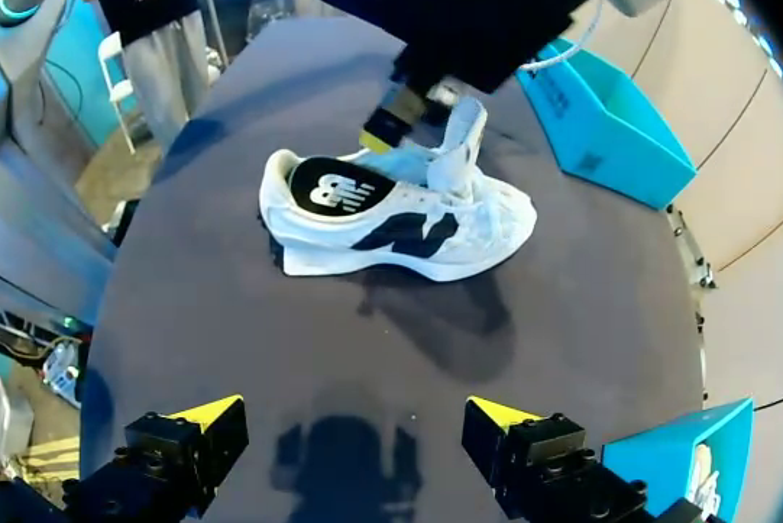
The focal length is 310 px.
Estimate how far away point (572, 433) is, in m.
0.061
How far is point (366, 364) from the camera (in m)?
0.282
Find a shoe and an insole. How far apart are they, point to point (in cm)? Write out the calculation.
Shoe: pixel (417, 209), depth: about 24.6 cm
Insole: pixel (330, 187), depth: about 25.0 cm
Gap in the image plane: about 7.6 cm
Depth gap = 25.0 - 24.6 = 0.4 cm
Straight-line distance = sqrt(gap in the image plane^2 + depth gap^2) = sqrt(7.6^2 + 0.4^2) = 7.6 cm
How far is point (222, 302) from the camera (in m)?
0.303
